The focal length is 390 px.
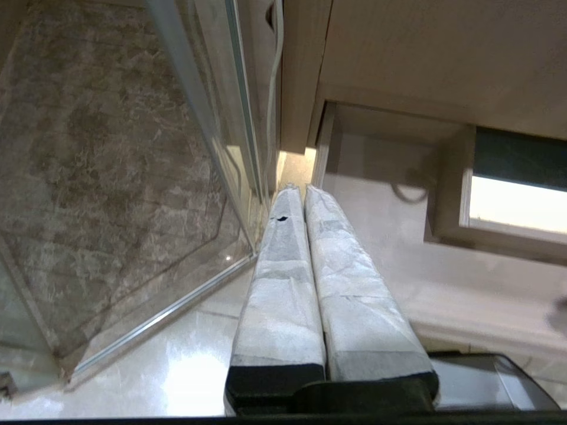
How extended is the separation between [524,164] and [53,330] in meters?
1.17

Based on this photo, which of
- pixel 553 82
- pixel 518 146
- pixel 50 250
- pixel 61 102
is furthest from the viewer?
pixel 61 102

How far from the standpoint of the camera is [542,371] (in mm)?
954

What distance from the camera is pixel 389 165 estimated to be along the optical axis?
2.650ft

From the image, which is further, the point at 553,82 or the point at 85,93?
the point at 85,93

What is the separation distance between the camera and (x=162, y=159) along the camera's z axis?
1.05 meters

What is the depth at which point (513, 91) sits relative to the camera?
0.54 meters

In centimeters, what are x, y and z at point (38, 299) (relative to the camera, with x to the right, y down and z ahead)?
(-62.2, 22.1, 93.4)

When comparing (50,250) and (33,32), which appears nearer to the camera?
(50,250)

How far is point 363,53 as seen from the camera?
51.6 cm

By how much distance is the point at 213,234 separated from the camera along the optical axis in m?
1.00

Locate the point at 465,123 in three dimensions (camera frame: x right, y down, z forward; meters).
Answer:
(0.303, -0.150, 0.655)

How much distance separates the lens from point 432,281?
75.9 cm

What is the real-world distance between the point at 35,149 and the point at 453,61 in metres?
1.07

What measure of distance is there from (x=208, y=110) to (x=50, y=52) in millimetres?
1105

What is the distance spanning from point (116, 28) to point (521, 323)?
130.9 centimetres

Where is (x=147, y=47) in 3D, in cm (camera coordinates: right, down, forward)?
(-41.1, -49.6, 113.5)

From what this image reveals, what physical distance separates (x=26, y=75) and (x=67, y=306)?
70.6 centimetres

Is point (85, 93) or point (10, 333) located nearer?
point (10, 333)

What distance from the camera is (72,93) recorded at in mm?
1096

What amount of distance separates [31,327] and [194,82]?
0.86m

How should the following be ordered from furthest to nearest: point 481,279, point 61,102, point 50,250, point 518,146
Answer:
point 61,102 > point 50,250 > point 518,146 > point 481,279

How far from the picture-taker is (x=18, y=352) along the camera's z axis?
2.876 feet
